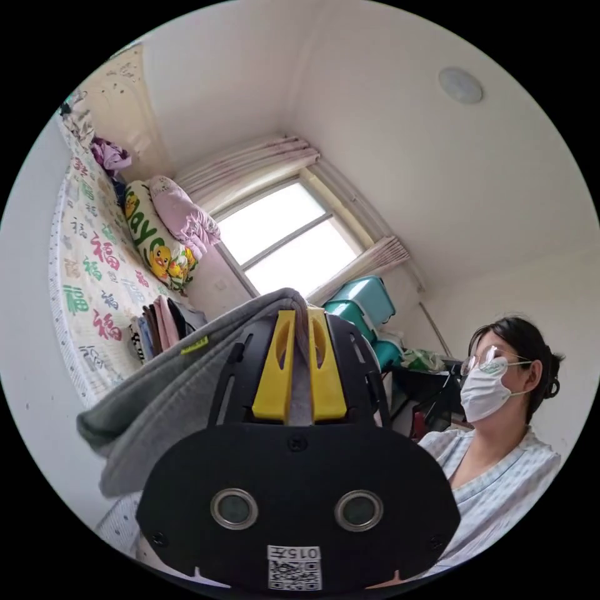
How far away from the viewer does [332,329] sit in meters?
0.100

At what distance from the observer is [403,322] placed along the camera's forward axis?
2.060 meters

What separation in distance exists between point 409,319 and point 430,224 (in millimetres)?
1256

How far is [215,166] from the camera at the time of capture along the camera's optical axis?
5.024 feet

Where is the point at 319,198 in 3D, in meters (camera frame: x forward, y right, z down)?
(2.252, 0.241, -1.542)

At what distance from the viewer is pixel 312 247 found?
2.096m

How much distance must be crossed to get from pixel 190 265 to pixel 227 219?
0.908 metres

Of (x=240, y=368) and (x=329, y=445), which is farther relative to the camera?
(x=240, y=368)

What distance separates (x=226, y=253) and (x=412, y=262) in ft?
7.853

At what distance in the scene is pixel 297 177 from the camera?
2202 millimetres

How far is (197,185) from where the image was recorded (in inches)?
58.04

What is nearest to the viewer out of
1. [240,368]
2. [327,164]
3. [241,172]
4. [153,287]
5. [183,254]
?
[240,368]

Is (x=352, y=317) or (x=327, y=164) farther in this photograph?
(x=327, y=164)

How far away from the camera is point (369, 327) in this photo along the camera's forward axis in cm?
125.3

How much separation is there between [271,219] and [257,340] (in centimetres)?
225.7

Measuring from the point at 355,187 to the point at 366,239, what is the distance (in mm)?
766

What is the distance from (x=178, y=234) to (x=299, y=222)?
1531mm

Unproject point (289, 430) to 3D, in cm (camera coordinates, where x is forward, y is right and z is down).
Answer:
(4.9, -0.4, 4.2)

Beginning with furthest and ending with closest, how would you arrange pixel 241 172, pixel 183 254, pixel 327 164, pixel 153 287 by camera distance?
pixel 327 164 > pixel 241 172 > pixel 183 254 > pixel 153 287

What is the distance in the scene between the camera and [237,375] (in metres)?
0.073

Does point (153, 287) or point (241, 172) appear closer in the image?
point (153, 287)

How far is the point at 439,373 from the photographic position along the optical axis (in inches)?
26.18

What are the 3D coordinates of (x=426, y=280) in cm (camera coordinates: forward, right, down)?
(213.9, 179.2, -36.0)
